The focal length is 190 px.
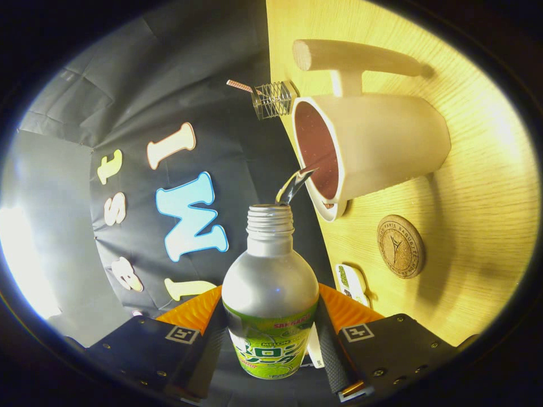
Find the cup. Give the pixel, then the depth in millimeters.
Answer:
[379, 147], 80 millimeters

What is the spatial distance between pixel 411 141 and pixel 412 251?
15.0 centimetres

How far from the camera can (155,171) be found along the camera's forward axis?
69.5 cm

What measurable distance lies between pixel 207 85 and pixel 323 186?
0.87 m

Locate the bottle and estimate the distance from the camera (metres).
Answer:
(270, 294), 0.089 metres

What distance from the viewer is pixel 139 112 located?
0.66 m

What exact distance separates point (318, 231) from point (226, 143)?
1.685 ft

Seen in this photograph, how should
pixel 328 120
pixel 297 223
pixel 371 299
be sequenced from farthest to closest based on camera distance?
1. pixel 297 223
2. pixel 371 299
3. pixel 328 120

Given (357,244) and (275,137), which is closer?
(357,244)

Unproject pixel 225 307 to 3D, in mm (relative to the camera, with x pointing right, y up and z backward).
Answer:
(-30, -77, -99)

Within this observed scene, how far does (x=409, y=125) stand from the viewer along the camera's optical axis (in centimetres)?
7.9

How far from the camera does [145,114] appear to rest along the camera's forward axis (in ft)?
2.20

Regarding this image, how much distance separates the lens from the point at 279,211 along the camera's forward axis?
105mm

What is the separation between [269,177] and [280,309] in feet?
1.95

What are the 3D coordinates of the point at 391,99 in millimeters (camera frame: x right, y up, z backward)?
(76, 78, -82)

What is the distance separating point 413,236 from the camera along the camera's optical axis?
0.15 metres

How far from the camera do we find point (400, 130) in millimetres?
79

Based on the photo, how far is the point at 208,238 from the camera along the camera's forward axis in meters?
0.65

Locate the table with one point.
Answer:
(475, 186)
